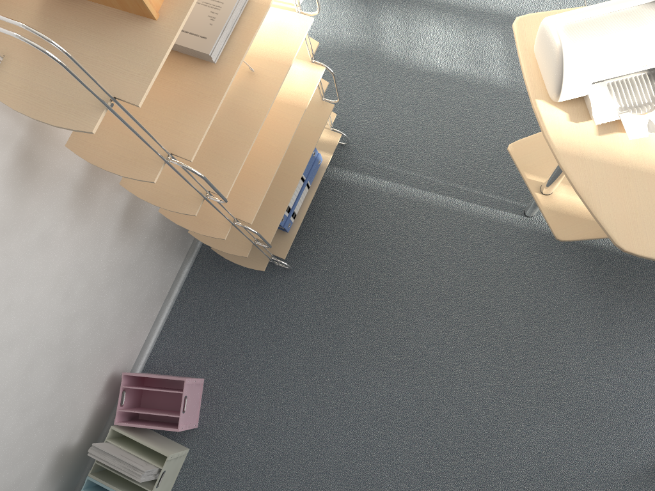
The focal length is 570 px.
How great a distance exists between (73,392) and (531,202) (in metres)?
1.74

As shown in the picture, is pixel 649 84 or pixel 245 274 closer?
pixel 649 84

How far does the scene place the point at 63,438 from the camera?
6.39ft

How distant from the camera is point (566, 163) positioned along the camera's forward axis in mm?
1503

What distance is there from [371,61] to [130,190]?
1373mm

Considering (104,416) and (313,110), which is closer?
(313,110)

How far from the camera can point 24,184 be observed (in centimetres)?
136

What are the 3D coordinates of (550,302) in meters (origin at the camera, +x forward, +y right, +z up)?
(2.13, 0.84, -0.22)

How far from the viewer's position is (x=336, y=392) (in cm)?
215

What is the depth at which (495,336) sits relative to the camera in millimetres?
2127

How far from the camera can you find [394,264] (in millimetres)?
2237

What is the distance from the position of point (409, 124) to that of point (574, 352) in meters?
1.10

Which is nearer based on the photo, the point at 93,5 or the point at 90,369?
the point at 93,5

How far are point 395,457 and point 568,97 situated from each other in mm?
1356

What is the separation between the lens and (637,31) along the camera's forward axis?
1403 millimetres

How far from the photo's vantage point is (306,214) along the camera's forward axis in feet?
7.65

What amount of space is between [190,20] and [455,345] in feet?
4.83

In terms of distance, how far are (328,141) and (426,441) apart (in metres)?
1.20

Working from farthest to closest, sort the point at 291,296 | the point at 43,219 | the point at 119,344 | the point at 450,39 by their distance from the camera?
1. the point at 450,39
2. the point at 291,296
3. the point at 119,344
4. the point at 43,219

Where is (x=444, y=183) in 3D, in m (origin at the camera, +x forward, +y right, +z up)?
(2.29, 0.47, 0.25)

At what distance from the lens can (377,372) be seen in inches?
84.6

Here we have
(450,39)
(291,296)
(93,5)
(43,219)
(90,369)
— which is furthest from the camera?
(450,39)

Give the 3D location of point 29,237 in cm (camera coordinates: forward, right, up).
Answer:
(144, -76, 2)
